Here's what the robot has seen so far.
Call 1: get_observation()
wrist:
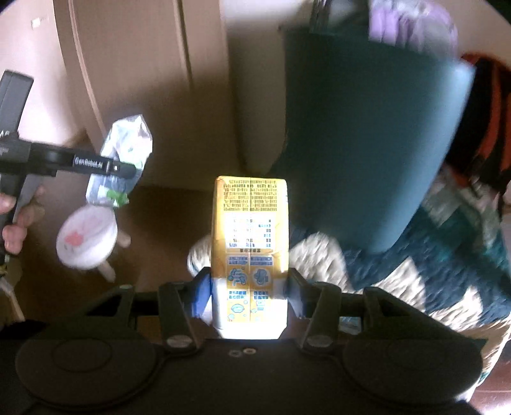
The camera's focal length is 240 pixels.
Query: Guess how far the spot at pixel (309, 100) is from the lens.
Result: Roughly 23.8 cm
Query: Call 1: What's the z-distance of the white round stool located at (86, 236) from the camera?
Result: Roughly 67.4 cm
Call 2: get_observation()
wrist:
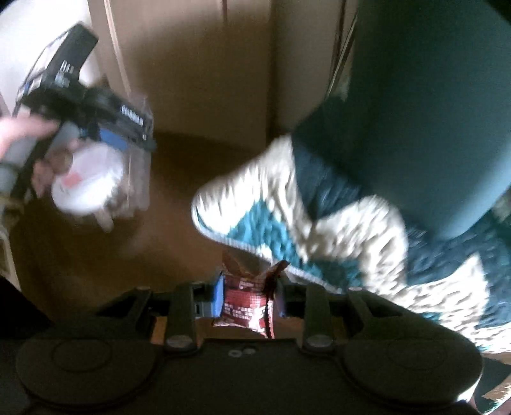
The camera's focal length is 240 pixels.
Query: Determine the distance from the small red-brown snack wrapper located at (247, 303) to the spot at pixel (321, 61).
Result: Roughly 71.0 cm
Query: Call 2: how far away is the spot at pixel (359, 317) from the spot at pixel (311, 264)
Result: Roughly 29.0 cm
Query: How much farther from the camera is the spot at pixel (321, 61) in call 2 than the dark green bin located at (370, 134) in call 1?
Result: 35.5 cm
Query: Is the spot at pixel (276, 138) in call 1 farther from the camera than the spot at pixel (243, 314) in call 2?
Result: Yes
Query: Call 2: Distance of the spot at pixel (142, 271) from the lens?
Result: Roughly 60.0 cm
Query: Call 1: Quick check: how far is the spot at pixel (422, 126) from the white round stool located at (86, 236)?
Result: Roughly 90.1 cm
